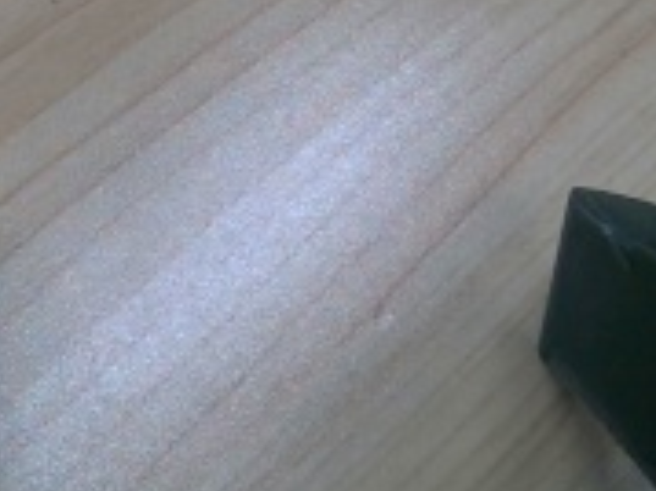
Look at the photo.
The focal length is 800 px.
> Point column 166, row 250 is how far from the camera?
approx. 108 mm
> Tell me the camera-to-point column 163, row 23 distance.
approx. 124 mm
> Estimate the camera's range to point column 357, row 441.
approx. 102 mm
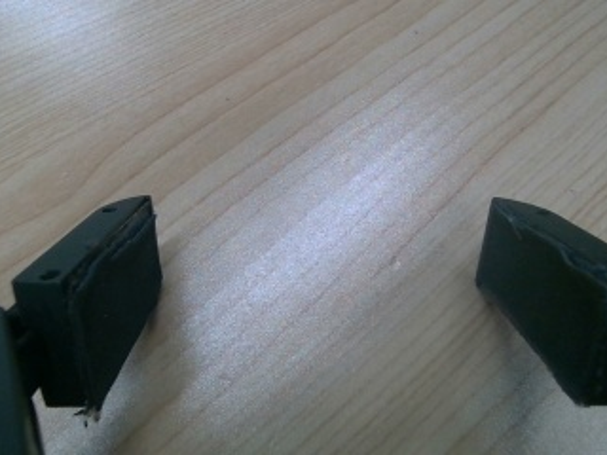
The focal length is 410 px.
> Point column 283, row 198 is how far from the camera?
approx. 114 mm
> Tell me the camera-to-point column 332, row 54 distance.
approx. 137 mm
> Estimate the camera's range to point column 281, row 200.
approx. 114 mm
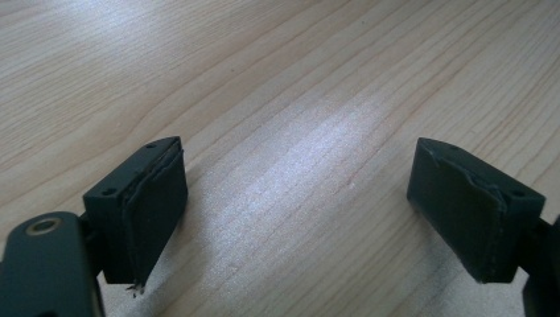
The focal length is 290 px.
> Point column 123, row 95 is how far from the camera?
approx. 121 mm
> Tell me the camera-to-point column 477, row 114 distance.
approx. 121 mm
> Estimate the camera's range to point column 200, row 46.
approx. 133 mm
